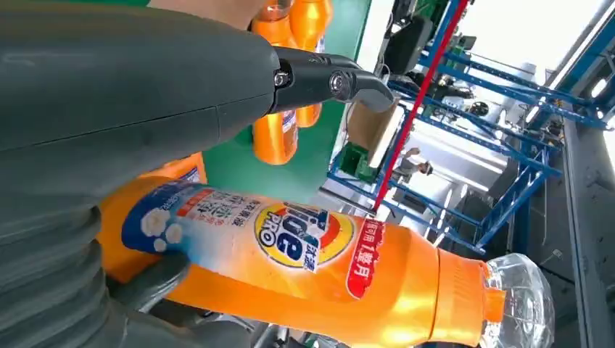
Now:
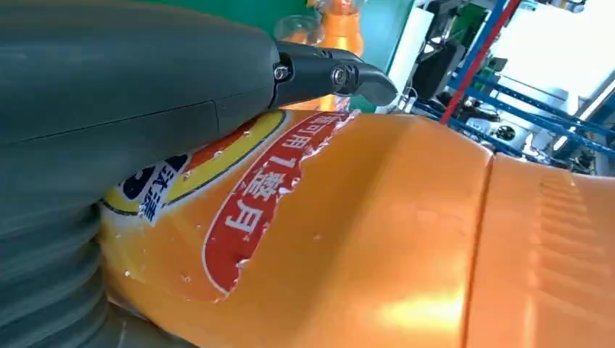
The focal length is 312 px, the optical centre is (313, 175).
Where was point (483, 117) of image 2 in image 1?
[457, 94]
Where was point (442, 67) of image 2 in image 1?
[411, 43]
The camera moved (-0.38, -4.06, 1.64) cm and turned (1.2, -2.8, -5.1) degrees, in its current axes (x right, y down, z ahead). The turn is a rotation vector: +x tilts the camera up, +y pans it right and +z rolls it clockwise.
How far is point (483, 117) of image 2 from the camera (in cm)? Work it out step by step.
Match in image 1: (457, 94)
Lens distortion: small
Corrected for the turn = (457, 94) rotated by (-1.2, 2.8, 5.1) degrees = (482, 113)
Parallax in y = 113 - 117 = -4 px, too small to triangulate
Estimated depth ≈ 340.1 cm
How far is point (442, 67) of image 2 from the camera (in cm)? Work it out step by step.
Match in image 1: (411, 43)
Lens distortion: small
Corrected for the turn = (411, 43) rotated by (-1.2, 2.8, 5.1) degrees = (438, 58)
Parallax in y = 58 - 67 = -9 px, too small to triangulate
Estimated depth ≈ 108.7 cm
